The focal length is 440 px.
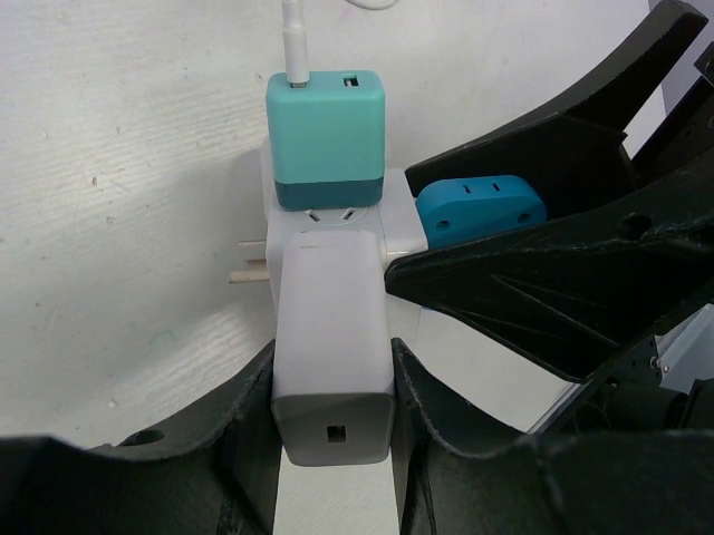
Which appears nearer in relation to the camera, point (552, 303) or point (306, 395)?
point (306, 395)

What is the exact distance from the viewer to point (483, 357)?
1.136ft

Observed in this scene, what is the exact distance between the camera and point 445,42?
308 millimetres

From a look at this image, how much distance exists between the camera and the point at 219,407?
0.087 m

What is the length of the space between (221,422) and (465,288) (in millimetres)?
97

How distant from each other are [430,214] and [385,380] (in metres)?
0.087

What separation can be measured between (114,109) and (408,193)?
0.474ft

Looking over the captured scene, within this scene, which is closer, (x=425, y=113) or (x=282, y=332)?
(x=282, y=332)

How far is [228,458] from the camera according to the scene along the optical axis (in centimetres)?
7.2

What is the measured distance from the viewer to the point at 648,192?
0.120 m

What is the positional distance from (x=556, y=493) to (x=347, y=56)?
0.279 metres

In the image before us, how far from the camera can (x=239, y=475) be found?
0.258 feet

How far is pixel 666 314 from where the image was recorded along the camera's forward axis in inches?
4.97

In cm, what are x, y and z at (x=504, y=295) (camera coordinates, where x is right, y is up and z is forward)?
(4.8, -0.8, 14.8)

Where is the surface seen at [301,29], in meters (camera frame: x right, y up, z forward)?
(-0.020, 0.075, 0.135)

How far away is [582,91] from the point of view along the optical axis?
17.0 cm

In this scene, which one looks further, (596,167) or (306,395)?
(596,167)

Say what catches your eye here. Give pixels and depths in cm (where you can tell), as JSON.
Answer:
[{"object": "socket", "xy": [324, 224]}, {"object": "flat white plug", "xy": [335, 334], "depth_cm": 11.2}]
